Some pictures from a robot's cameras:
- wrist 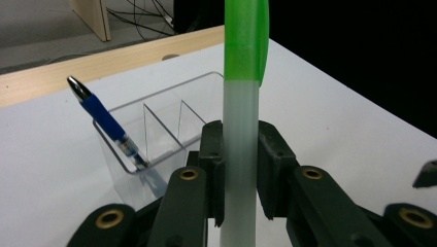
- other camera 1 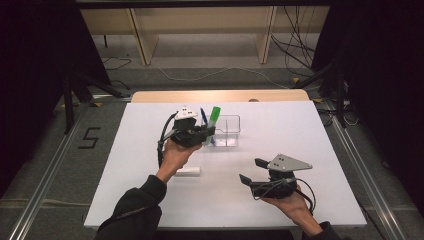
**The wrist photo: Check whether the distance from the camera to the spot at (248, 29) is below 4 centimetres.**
No.

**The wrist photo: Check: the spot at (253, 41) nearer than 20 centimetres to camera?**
Yes.

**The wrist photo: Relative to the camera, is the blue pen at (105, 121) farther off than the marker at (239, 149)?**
Yes.

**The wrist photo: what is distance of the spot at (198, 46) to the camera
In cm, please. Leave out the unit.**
50.0

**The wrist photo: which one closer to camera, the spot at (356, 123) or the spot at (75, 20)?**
spot at (356, 123)

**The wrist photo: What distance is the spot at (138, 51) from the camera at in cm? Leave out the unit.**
44.3

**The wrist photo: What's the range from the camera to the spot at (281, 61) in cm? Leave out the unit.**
48.1

